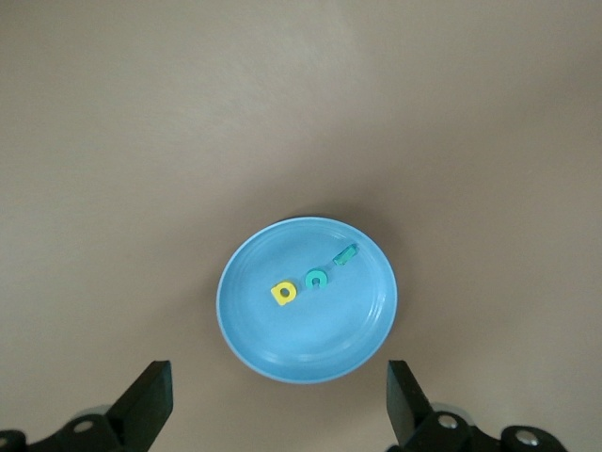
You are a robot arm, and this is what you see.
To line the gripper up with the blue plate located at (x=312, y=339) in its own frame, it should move 20 mm to the right and 89 mm down.
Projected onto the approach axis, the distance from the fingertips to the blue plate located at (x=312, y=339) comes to 256 mm.
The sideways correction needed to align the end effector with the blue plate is 20 mm to the right.
